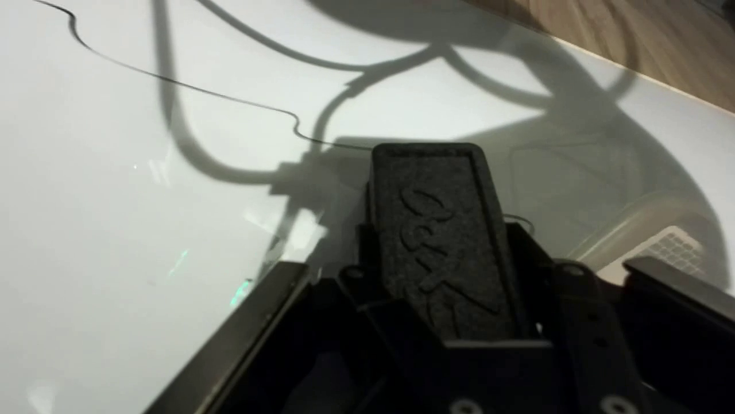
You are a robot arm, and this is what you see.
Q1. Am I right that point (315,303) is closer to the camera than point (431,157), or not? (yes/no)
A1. Yes

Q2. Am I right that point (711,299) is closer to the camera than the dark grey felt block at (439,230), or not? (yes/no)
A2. Yes

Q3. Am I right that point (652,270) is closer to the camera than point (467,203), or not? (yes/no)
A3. Yes

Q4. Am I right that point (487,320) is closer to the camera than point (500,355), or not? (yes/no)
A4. No

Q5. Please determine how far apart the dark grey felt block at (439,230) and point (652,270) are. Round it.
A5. 6 centimetres

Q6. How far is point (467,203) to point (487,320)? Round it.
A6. 5 centimetres

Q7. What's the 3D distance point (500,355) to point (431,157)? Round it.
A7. 9 centimetres

